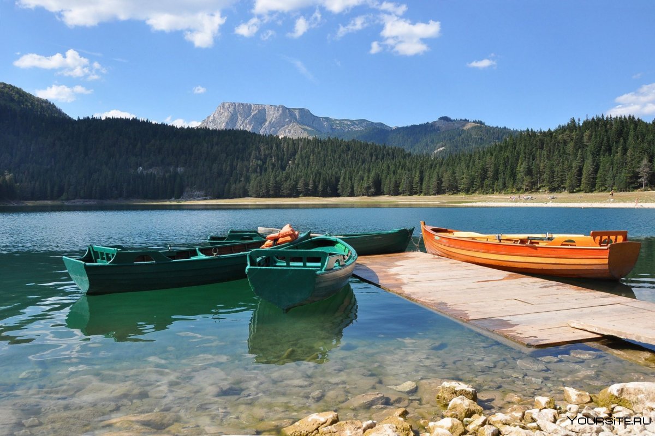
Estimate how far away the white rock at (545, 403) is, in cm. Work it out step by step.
Edges: (533, 402), (554, 402)
Real size ≈ 33.8 cm
Apparent size = 554 - 533 = 21 px
Focal length ≈ 400 px
Distance from the camera = focal length × real size / apparent size = 400 × 33.8 / 21 = 643.8 cm
